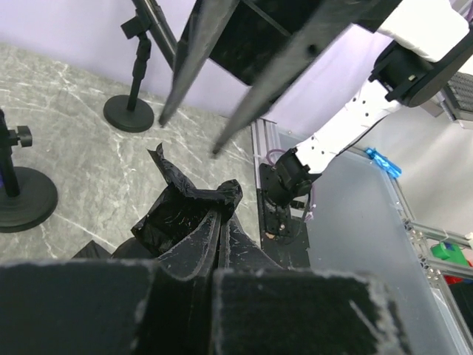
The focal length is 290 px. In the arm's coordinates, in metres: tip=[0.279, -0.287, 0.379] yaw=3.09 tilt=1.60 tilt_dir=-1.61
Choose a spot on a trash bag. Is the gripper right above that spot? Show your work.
Trash bag: pixel (182, 205)
Going straight down, the gripper lands at: (134, 347)
Error right in the image ≈ -0.019 m, ignoring height (the point only appears right of the landing spot because of the viewpoint)
Error up in the image ≈ 0.012 m
Image right, in the arm's axes = (cos(yaw), sin(yaw)) = (cos(3.09), sin(3.09)) = (-0.999, 0.052)
Image up, in the arm's axes = (-sin(yaw), cos(yaw)) = (-0.052, -0.999)
Move = error right × image right + error up × image up = -0.019 × (-0.999, 0.052) + 0.012 × (-0.052, -0.999) = (0.018, -0.013) m
New position = tip + move = (0.279, -0.287) + (0.018, -0.013) = (0.297, -0.300) m
Distance to move = √(0.018² + (-0.013)²) = 0.022 m
Lined up (within 0.02 m)? 0.022 ≥ 0.02, so no
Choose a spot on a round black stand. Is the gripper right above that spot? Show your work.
Round black stand: pixel (25, 211)
Going straight down, the gripper lands at: (134, 347)
Error right in the image ≈ -0.205 m
Error up in the image ≈ 0.162 m
Image right, in the arm's axes = (cos(yaw), sin(yaw)) = (cos(3.09), sin(3.09)) = (-0.999, 0.052)
Image up, in the arm's axes = (-sin(yaw), cos(yaw)) = (-0.052, -0.999)
Move = error right × image right + error up × image up = -0.205 × (-0.999, 0.052) + 0.162 × (-0.052, -0.999) = (0.196, -0.172) m
New position = tip + move = (0.279, -0.287) + (0.196, -0.172) = (0.475, -0.459) m
Distance to move = √(0.196² + (-0.172)²) = 0.261 m
Lined up (within 0.02 m)? 0.261 ≥ 0.02, so no
